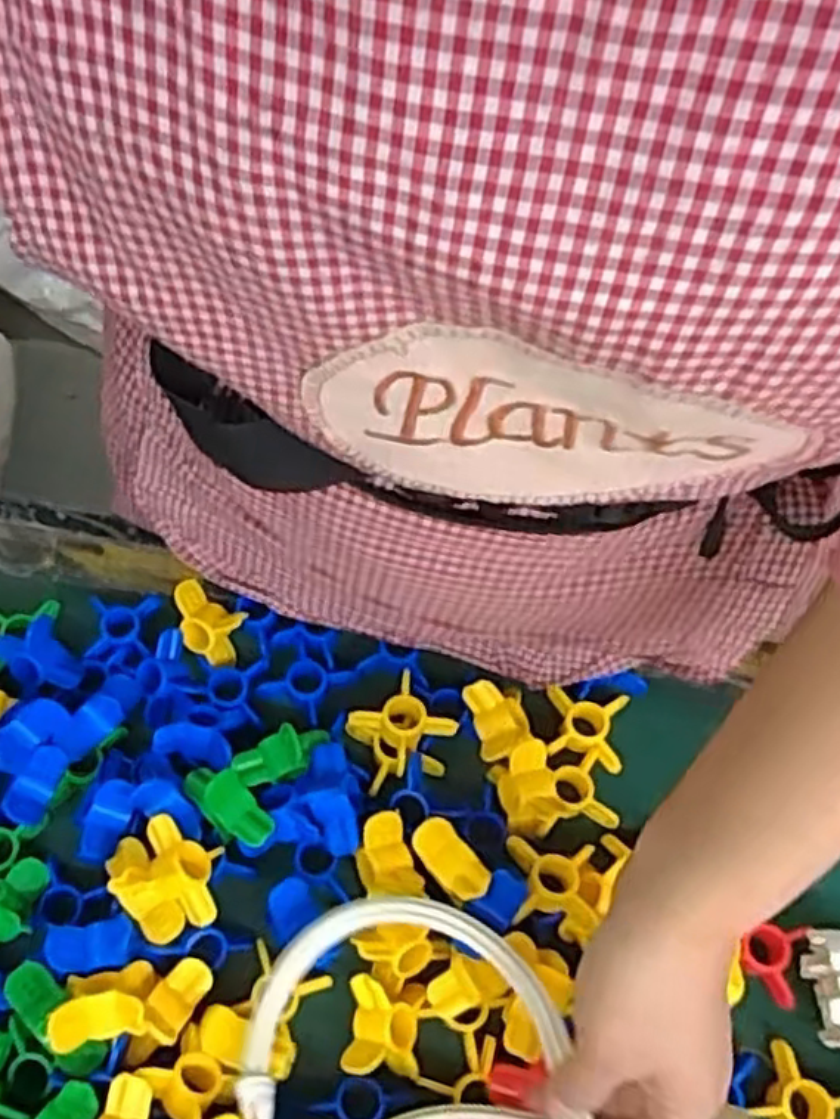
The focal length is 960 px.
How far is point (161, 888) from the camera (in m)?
0.445
